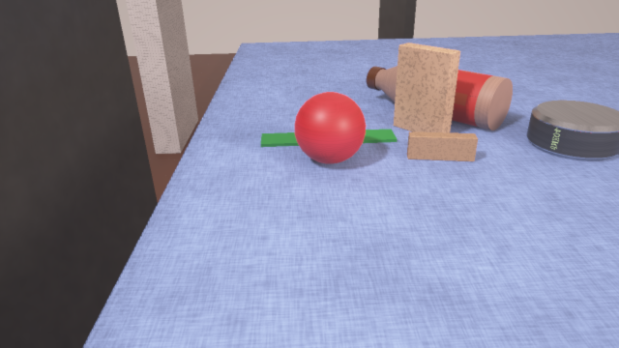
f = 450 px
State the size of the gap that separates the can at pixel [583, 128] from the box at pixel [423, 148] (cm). roughly 6.9 centimeters
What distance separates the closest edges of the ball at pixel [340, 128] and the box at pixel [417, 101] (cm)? roughly 8.3 centimeters
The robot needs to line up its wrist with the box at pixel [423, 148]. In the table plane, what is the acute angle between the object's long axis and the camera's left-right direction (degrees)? roughly 8 deg
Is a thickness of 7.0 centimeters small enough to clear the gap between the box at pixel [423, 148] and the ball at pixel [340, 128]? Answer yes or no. no
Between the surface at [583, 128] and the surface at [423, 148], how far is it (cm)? roughly 14.4 centimeters
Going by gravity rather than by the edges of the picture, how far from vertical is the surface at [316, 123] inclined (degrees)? roughly 27 deg
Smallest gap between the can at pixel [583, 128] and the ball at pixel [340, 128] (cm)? roughly 17.2 centimeters
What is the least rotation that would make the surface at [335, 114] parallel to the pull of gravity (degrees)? roughly 42 deg
